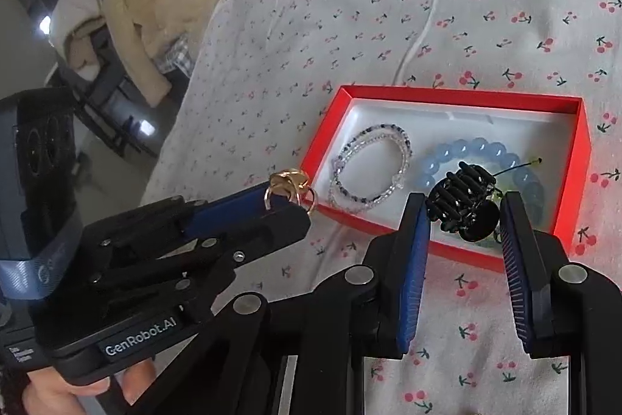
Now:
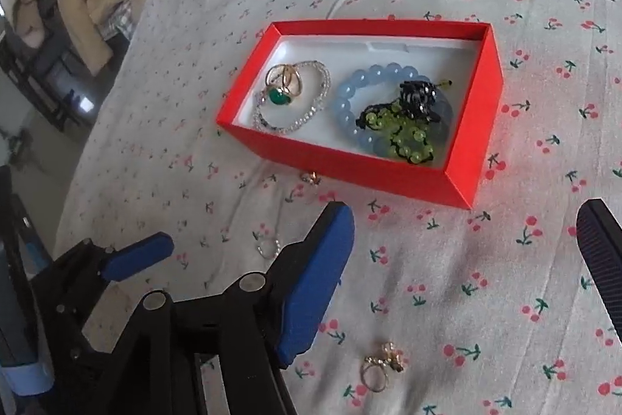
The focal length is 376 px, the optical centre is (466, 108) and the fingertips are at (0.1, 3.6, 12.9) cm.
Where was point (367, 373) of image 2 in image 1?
out of view
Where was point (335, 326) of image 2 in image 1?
[422, 396]
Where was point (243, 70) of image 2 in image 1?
[316, 135]
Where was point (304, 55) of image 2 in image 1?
[380, 120]
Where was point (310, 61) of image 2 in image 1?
[387, 126]
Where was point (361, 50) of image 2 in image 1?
[441, 119]
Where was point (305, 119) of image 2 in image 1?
[387, 193]
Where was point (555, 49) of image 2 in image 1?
out of view
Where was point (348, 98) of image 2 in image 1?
[432, 174]
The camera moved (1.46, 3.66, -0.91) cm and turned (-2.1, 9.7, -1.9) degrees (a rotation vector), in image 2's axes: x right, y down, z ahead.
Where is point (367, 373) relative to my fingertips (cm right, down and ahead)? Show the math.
Match in image 1: out of view, so can't triangulate
Depth by eye ~ 15.9 cm
Right of the camera ~ -5.3 cm
Down from the camera ~ 14.1 cm
Offset = (right, down, depth) - fingertips = (-5.3, 14.1, 15.9) - (0.1, 3.6, 12.9) = (-5.4, 10.5, 3.0) cm
Between the fingers? no
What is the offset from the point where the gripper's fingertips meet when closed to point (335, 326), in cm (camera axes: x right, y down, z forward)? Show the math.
Match in image 1: (422, 396)
Lens distortion: too large to triangulate
Depth by eye ~ 17.8 cm
Right of the camera ~ -7.4 cm
Down from the camera ~ 12.3 cm
Offset = (right, down, depth) - fingertips = (-7.4, 12.3, 17.8) - (0.1, 3.6, 12.9) = (-7.5, 8.7, 4.9) cm
Between the fingers? no
